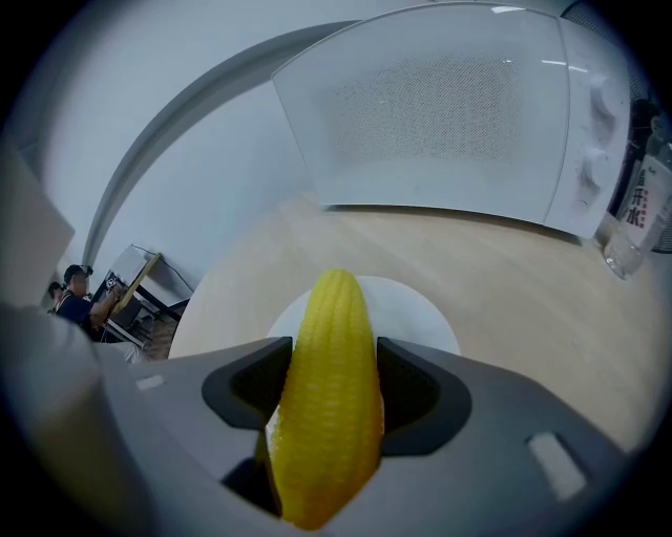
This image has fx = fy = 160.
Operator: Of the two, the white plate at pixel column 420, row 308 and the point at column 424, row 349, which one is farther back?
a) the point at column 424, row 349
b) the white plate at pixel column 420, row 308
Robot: b) the white plate at pixel column 420, row 308
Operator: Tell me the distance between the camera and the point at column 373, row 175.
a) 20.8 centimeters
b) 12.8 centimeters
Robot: a) 20.8 centimeters
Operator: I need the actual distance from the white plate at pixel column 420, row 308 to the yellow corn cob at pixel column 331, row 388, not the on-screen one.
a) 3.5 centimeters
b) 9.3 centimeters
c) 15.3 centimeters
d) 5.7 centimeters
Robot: b) 9.3 centimeters
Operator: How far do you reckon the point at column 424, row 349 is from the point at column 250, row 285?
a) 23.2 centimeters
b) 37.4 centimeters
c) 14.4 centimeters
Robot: a) 23.2 centimeters
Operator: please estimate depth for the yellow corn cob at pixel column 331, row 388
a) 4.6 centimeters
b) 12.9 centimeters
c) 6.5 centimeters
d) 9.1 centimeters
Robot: c) 6.5 centimeters
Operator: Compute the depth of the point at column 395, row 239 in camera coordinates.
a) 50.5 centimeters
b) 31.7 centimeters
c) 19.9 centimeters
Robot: c) 19.9 centimeters
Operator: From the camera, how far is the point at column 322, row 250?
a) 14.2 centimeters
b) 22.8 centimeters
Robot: b) 22.8 centimeters
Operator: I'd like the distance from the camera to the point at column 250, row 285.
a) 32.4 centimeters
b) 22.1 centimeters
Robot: b) 22.1 centimeters
